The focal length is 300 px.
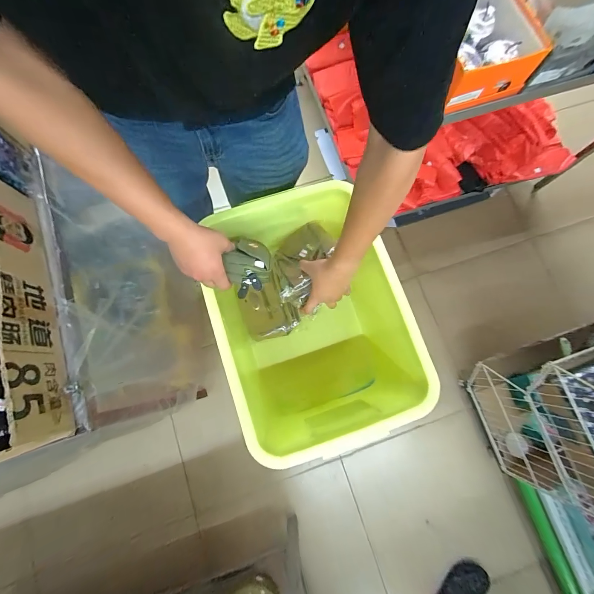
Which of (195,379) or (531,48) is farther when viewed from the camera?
(195,379)

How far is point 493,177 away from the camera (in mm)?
1259

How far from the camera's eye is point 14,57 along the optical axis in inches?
11.46

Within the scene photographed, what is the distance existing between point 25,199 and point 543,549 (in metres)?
2.03

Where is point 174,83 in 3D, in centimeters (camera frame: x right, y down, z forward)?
(-18.7, -32.6, 45.9)

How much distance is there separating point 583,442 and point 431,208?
1.09 metres

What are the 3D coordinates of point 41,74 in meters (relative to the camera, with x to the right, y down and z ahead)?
(-0.263, -0.229, 0.310)

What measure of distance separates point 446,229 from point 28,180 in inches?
77.45

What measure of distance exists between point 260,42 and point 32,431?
1.899ft

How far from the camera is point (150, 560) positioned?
46.78 inches

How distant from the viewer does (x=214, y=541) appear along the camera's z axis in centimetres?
110.8

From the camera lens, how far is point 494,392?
112.7 cm

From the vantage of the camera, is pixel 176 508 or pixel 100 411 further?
pixel 176 508

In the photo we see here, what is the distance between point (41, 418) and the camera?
464mm

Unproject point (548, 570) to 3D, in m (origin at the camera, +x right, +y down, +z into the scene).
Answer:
(0.994, 1.081, 1.191)

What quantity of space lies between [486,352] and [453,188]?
821 millimetres

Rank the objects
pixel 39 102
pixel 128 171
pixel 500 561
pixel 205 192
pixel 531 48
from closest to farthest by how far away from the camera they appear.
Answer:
pixel 39 102 < pixel 128 171 < pixel 531 48 < pixel 205 192 < pixel 500 561

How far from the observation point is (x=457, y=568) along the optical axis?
1.19 metres

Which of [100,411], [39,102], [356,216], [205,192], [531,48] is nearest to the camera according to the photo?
[39,102]

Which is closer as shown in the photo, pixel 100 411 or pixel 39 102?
pixel 39 102

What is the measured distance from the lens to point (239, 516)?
1149 mm

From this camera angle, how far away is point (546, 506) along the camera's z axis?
46.15 inches

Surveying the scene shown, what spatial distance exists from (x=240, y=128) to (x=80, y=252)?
429 millimetres
